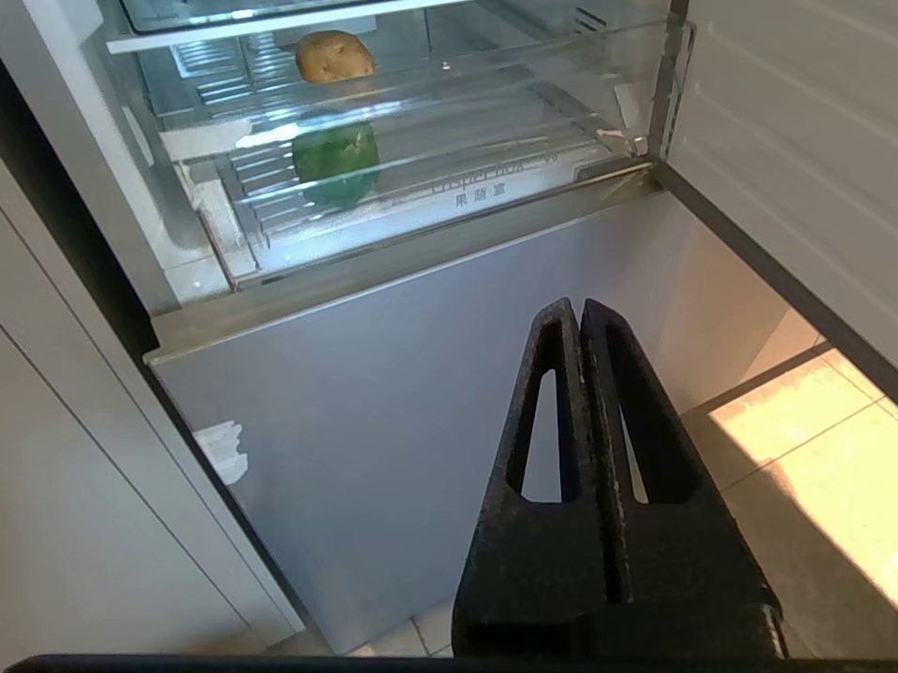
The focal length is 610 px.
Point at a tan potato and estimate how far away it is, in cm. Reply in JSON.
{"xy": [335, 56], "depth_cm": 52.5}
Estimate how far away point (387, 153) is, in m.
0.589
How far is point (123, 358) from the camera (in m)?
0.593
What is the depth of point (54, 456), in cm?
59.9
